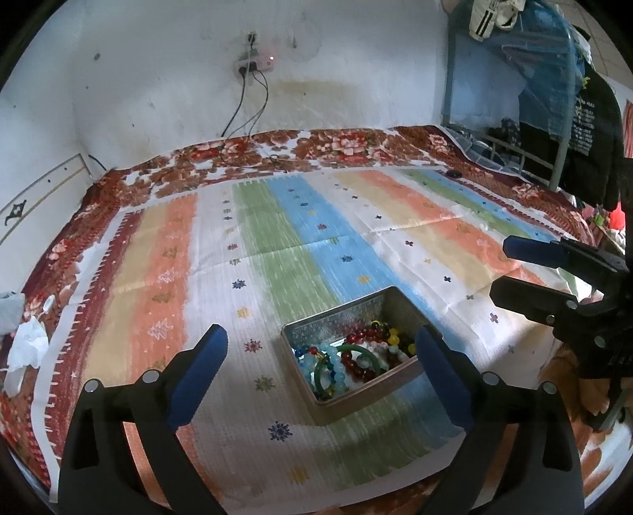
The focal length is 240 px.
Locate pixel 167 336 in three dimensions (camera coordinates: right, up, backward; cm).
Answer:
(-21.6, -10.5, -28.3)

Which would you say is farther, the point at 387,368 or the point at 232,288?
the point at 232,288

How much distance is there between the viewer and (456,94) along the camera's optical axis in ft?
3.817

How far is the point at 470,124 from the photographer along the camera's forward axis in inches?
52.64

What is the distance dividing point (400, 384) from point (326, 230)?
0.351 m

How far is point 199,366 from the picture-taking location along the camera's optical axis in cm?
8.2

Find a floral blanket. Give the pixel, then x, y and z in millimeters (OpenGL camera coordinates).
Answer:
[336,146], at (74, 533, -1038)

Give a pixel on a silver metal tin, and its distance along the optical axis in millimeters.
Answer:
(336, 312), 260 millimeters

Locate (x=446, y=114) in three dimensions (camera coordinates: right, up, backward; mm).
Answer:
(853, 995, -1267)

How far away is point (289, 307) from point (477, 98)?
75.81 inches

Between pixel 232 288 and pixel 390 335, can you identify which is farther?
pixel 232 288

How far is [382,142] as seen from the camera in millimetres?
1104

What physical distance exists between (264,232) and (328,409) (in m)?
0.396

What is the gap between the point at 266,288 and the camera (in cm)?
37.7

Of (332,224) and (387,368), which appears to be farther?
(332,224)

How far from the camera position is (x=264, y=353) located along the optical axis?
283 mm

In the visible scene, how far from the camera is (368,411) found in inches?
8.86

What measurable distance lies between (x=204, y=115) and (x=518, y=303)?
1.300 meters

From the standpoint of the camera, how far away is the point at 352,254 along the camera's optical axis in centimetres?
44.9

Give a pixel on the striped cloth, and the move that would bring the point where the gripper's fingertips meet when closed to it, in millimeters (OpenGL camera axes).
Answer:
[276,246], offset (-86, 65, -338)
